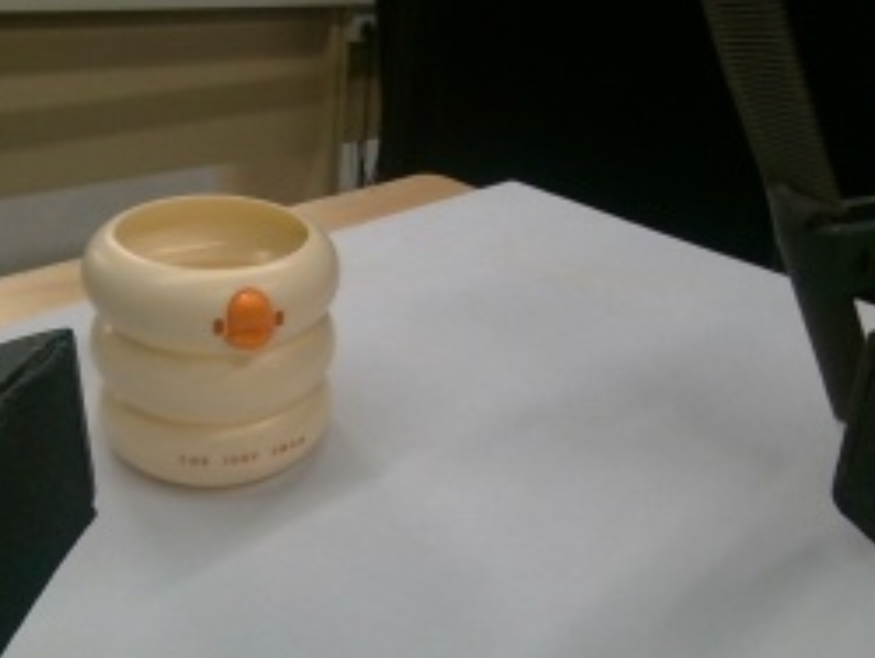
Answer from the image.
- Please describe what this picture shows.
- The picture shows a cream container with an orange beak-like decoration on a white surface, with dark objects at the edges and a tan background.
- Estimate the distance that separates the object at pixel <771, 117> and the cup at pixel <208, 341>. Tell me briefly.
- Around 20.8 centimeters.
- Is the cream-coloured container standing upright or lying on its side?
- The cream-coloured container is standing upright.
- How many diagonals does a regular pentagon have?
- Five diagonals
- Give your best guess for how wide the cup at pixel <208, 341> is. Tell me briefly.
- Maybe 9.8 centimeters.
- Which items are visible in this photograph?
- The photograph shows a ringed container, a white surface with a wooden edge behind it, and several dark objects around the sides.
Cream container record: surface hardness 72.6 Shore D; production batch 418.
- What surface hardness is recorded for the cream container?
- 72.6 Shore D
